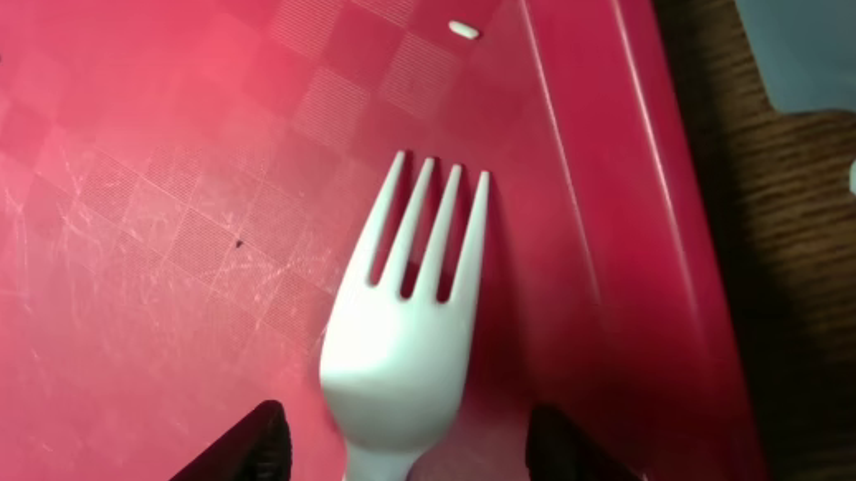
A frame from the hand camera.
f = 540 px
Input: To get the tool pointing straight at the white plastic fork at <405, 314>, which way do I go and by how much (cm)? Digits only. Positive means right and up.
Output: [0.0, 2.0]
Input: How far ahead of your fingertips is the white plastic fork at <405, 314>, counting only the way the gripper faces (cm)? Digits only.
Output: 0.5
